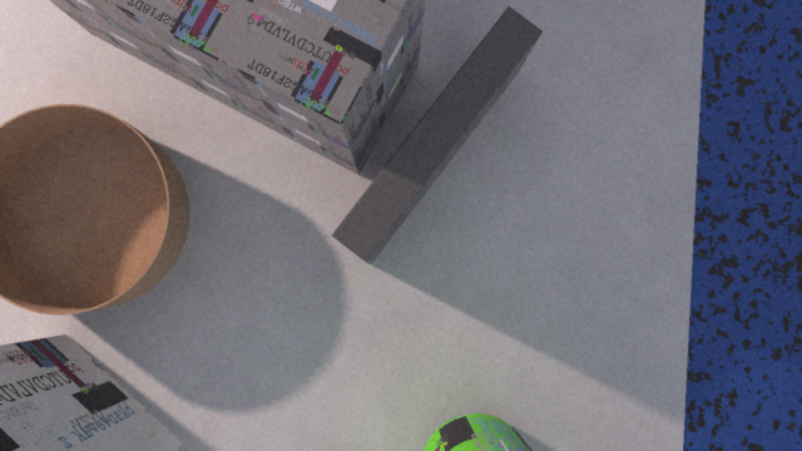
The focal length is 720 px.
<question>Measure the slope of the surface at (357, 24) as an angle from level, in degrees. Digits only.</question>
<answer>0</answer>
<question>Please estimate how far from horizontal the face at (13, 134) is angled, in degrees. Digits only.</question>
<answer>89</answer>
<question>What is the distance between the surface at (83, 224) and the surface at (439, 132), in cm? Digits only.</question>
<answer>22.2</answer>
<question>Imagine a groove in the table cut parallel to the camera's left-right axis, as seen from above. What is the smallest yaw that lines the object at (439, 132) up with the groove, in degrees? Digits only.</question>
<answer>53</answer>
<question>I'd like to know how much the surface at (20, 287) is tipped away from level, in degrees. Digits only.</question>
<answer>87</answer>
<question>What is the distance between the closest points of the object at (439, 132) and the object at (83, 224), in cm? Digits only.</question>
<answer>9.0</answer>
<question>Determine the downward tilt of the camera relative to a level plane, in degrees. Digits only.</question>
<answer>86</answer>
